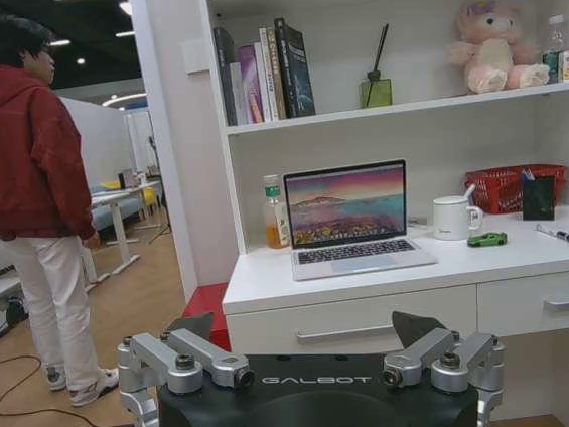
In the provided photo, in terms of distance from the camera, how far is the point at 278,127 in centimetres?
102.4

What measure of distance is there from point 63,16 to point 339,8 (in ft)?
17.867

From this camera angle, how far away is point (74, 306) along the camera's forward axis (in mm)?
1702

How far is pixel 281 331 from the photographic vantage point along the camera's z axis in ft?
2.556

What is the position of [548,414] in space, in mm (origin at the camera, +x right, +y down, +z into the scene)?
(919, 700, 1344)

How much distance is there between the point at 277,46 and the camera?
3.471 feet

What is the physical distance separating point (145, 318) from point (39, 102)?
1.643 m

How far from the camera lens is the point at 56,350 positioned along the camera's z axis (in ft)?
6.164

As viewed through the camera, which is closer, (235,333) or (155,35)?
(235,333)

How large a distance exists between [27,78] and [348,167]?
4.498 feet

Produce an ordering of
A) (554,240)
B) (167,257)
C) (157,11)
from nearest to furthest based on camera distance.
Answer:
(554,240) → (157,11) → (167,257)

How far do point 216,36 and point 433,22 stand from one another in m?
0.669

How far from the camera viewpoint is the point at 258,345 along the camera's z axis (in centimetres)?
78.3

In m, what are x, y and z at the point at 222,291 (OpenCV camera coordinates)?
(-0.205, 0.257, 1.293)

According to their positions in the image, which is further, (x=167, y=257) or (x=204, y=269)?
(x=167, y=257)

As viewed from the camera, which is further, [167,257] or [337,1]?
[167,257]

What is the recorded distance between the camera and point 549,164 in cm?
123.2

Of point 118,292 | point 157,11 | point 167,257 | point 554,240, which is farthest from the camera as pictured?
point 167,257

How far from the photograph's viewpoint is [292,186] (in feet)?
3.144

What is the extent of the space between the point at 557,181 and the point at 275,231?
821mm

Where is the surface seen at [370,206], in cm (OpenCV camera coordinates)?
(21.5, -1.6, 99.9)

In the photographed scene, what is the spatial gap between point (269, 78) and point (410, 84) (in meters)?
0.478

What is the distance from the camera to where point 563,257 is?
0.774 m
